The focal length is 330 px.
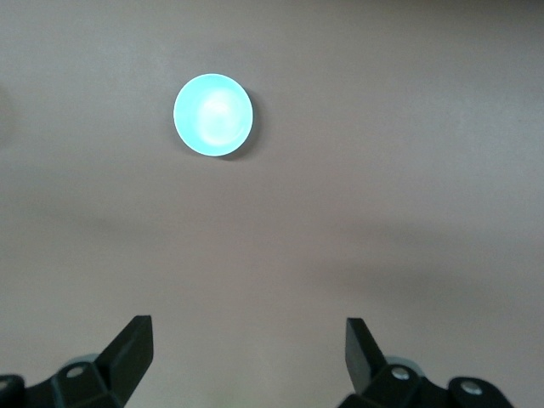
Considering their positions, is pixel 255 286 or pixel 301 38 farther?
pixel 255 286

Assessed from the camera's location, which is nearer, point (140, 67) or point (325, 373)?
point (140, 67)

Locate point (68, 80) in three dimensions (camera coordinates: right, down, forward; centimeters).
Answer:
(-33.8, -20.5, 53.5)

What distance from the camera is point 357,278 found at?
581 mm

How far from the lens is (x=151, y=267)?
59.4cm

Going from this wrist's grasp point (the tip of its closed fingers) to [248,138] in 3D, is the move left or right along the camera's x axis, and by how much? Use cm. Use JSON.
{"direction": "left", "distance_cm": 3.1}

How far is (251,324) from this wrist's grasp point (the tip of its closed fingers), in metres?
0.47

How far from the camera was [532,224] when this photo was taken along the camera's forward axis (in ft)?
1.80

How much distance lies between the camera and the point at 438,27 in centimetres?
49.7

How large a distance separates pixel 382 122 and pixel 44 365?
2.559 ft

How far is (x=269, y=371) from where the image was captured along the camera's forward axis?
625mm

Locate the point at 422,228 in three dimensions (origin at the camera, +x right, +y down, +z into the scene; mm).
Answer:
(253, 39, 559)

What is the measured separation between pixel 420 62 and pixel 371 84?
81mm

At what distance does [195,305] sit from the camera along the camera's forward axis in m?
0.60

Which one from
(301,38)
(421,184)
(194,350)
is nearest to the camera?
(301,38)

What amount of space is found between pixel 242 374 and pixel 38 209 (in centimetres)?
48.2

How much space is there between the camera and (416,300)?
584mm

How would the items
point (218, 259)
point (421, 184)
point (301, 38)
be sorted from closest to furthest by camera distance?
point (301, 38), point (421, 184), point (218, 259)

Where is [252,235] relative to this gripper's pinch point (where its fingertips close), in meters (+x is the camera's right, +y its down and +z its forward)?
(-0.028, -0.007, 0.410)

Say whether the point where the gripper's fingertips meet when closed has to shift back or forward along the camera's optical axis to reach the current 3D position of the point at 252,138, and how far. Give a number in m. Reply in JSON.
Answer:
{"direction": "forward", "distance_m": 0.378}

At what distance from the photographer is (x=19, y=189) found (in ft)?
1.88

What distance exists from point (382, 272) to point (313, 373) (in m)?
0.24

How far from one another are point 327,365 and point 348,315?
10.9 cm

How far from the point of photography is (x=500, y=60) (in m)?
0.50

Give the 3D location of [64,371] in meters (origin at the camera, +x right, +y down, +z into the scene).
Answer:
(-0.067, 0.053, 0.104)

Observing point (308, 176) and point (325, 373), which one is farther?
point (325, 373)

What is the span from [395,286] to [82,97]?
24.57 inches
